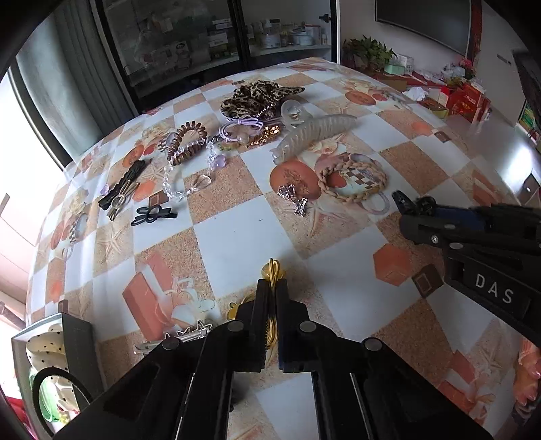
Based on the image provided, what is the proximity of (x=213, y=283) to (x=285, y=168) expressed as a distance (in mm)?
118

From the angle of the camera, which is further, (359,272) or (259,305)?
(359,272)

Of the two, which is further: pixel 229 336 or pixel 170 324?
pixel 170 324

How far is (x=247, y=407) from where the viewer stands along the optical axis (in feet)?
0.30

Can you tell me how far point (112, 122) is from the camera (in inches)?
15.70

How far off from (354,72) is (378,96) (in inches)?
5.76

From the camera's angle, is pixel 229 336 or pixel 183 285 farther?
pixel 183 285

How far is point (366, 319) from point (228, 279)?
0.309 ft

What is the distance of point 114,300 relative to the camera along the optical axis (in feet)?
0.44

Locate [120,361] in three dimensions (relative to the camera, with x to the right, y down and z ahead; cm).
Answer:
(-12.0, 10.2, 10.7)

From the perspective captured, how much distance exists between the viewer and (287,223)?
0.15m

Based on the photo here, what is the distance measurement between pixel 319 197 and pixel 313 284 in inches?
2.81

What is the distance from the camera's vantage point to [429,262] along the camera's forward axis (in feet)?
0.41

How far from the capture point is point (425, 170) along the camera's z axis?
0.17m

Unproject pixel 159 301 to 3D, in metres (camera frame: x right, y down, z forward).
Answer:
(-0.084, 0.052, 0.132)

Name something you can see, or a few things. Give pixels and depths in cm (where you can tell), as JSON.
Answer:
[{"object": "open storage box", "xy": [78, 342]}, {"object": "gold hair clip", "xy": [273, 271], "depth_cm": 12.7}]

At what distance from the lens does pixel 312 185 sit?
0.17 meters

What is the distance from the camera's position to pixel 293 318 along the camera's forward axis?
8.5 centimetres
